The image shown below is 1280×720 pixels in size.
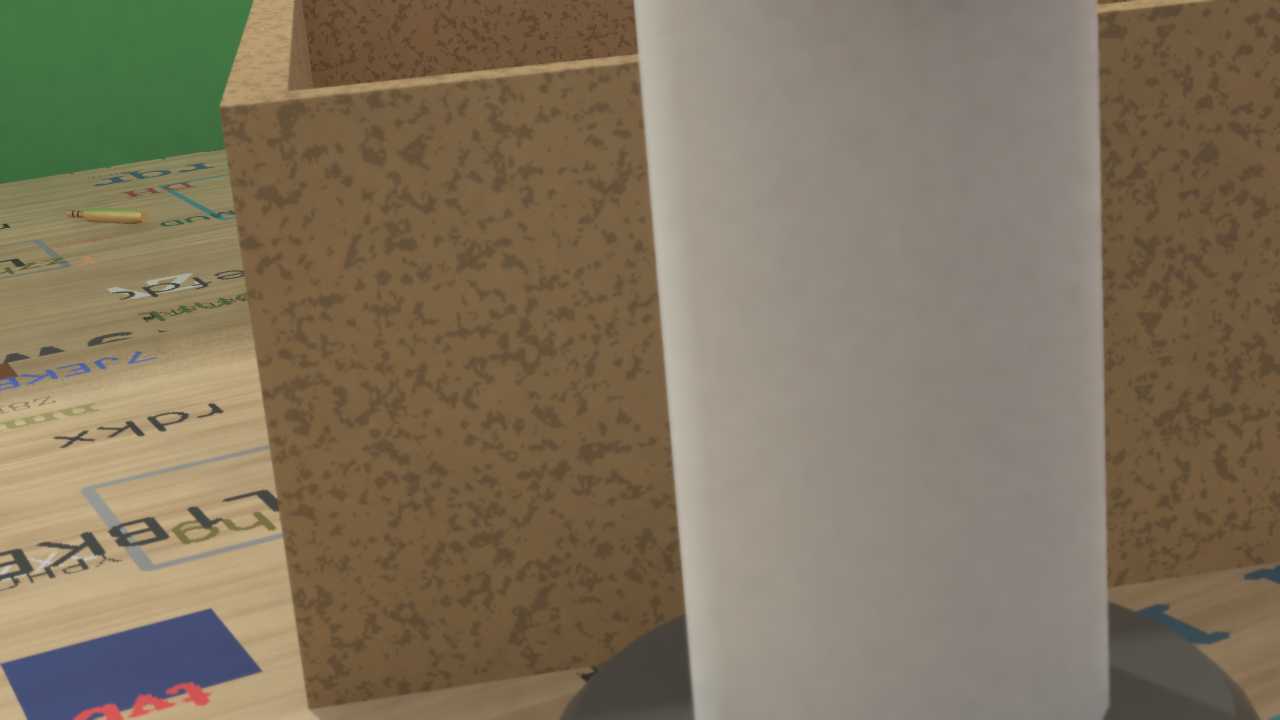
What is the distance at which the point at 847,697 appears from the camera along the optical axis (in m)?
0.249

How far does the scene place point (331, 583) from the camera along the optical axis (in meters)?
0.367

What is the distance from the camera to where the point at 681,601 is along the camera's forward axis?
0.381 metres

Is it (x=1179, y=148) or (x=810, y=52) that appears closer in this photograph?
(x=810, y=52)

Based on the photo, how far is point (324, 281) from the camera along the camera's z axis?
351mm

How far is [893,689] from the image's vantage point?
0.247m

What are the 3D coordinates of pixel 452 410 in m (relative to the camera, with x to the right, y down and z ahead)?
(-0.036, 0.010, 0.362)

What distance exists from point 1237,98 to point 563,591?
0.165 m

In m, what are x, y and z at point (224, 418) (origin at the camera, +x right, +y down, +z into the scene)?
(-0.125, 0.018, 0.568)

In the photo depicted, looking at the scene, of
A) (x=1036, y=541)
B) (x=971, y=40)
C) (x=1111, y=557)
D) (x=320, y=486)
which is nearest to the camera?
(x=971, y=40)

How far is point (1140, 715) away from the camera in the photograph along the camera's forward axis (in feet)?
0.885

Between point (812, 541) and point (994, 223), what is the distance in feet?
0.154

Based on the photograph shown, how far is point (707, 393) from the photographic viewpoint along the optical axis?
9.78 inches

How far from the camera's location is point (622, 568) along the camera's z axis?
0.377 m

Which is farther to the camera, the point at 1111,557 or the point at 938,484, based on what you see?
the point at 1111,557

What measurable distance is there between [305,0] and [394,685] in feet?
1.318

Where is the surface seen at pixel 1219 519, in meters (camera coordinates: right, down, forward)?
(0.122, 0.034, 0.397)

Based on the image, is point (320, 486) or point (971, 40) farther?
point (320, 486)

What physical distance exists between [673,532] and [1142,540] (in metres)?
0.100

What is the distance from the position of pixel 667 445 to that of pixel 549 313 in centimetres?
3.6

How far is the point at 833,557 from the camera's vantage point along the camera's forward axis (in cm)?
24.4

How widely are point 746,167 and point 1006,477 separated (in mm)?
52

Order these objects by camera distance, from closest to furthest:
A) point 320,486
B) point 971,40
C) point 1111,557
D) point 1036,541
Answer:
point 971,40
point 1036,541
point 320,486
point 1111,557
